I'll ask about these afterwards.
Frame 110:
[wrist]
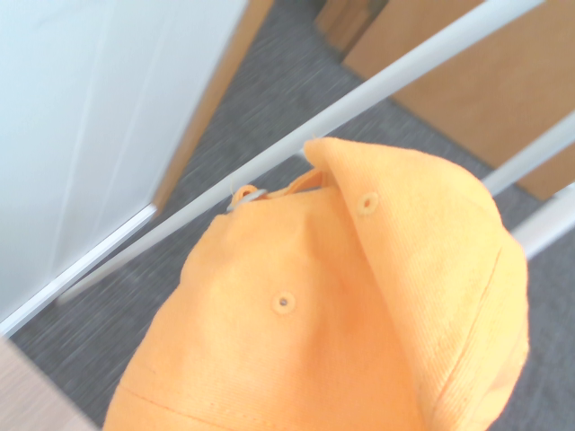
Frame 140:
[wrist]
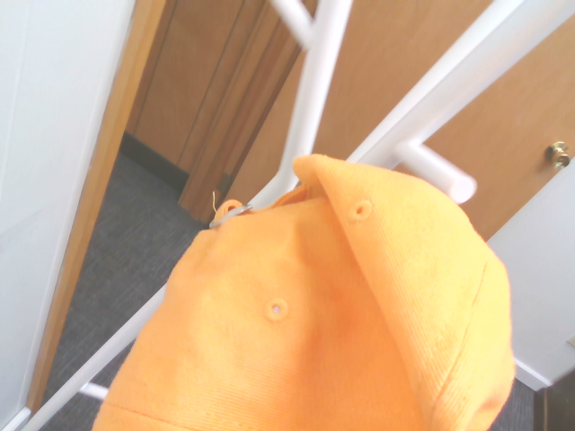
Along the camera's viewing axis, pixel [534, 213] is 1.8m out.
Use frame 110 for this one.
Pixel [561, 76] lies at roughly 1.6m from the camera.
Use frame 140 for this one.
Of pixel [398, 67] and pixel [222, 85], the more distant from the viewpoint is pixel [222, 85].
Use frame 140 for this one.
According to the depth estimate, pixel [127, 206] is 1.9m from the camera.
